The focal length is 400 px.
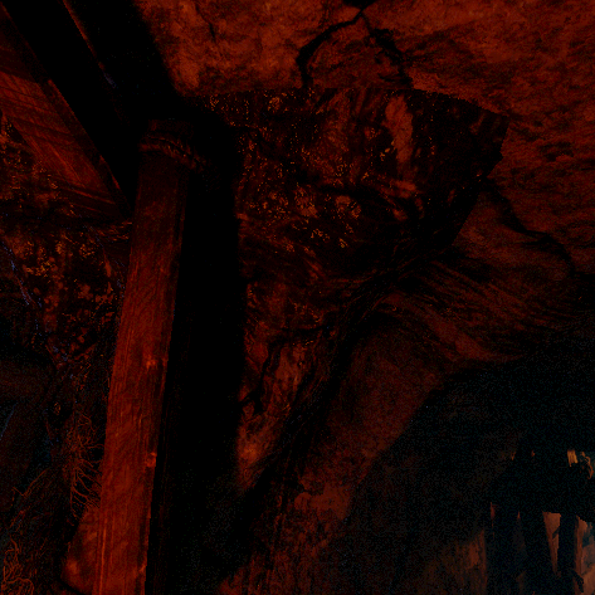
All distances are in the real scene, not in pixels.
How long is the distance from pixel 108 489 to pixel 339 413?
147cm

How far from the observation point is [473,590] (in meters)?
3.53

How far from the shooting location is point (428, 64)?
117cm

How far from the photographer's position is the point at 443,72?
3.89 ft

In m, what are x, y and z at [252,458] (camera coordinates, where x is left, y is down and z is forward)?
(0.22, 0.77, 1.88)

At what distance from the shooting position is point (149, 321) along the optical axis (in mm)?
1170

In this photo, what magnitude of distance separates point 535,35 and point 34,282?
1994 mm

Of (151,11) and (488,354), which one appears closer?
(151,11)

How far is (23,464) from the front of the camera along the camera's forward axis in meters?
2.44

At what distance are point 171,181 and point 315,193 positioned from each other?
490 millimetres

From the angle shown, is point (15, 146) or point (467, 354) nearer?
point (15, 146)

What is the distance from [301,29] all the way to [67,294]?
1.45 meters

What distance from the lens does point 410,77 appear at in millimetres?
1214

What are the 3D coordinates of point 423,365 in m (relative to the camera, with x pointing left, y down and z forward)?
(-0.69, 0.38, 2.21)

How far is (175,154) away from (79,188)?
0.92 ft

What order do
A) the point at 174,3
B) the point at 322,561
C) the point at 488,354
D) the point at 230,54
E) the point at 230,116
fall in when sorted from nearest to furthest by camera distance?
the point at 174,3 < the point at 230,54 < the point at 230,116 < the point at 488,354 < the point at 322,561

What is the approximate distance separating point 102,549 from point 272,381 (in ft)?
2.88

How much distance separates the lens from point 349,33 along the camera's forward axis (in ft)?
3.70

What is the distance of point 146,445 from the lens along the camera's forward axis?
1.14m

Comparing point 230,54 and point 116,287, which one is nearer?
point 230,54

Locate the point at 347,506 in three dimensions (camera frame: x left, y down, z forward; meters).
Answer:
(-0.31, 1.29, 2.43)

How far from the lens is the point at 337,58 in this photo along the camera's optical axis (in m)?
1.20

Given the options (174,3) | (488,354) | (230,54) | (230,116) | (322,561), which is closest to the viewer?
(174,3)
